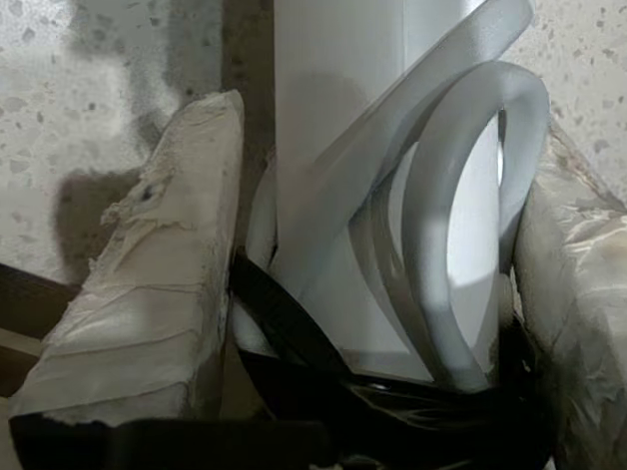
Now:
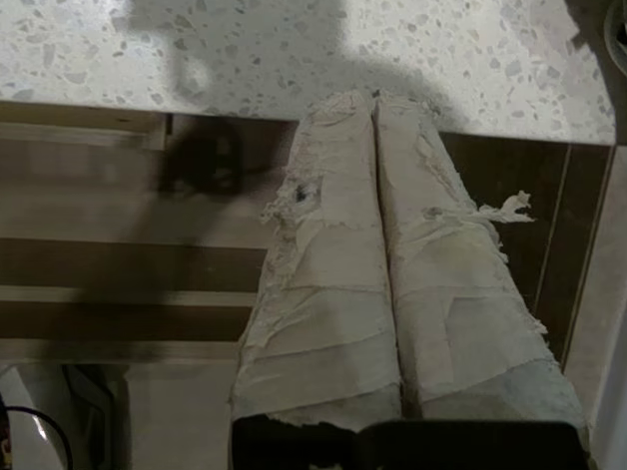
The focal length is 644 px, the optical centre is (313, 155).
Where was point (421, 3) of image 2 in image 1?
[20, 81]
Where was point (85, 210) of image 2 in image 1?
out of view
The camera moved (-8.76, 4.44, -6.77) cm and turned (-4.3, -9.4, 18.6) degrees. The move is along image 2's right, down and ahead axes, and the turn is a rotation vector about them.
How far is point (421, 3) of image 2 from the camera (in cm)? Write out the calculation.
Match in image 1: (20, 81)
Lens distortion: small
Corrected for the turn = (20, 81) rotated by (4.3, 9.4, -18.6) degrees = (122, 114)
Shift in x = 122 - 421 = -299 px
Pixels from centre = 122 - 313 = -191 px
Depth = (focal length * move right - pixels from centre * move ahead) / shift = (644 * (-8.76) - (-191) * (-6.77)) / (-299) = (-5641.44 - 1293.07) / (-299) = -6934.51 / (-299) = 23.2 cm
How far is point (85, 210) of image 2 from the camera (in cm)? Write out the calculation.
Match in image 1: out of view, so can't triangulate
Depth by eye: about 77.3 cm
